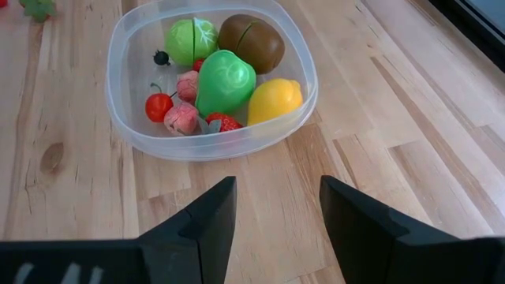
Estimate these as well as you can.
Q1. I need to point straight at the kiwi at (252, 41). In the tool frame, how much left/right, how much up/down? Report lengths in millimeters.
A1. Shift 16 millimeters left and 61 millimeters up.

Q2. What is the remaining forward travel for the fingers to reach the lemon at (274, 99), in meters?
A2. Close to 0.117 meters.

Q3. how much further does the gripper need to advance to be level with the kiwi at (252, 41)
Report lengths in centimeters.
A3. About 15.2 centimeters, forward only.

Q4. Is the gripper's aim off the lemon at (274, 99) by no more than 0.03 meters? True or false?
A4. true

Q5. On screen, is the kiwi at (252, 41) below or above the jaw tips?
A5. In the image, the kiwi at (252, 41) is above the jaw tips.

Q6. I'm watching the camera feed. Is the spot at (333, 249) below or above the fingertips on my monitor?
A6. In the image, the spot at (333, 249) is below the fingertips.

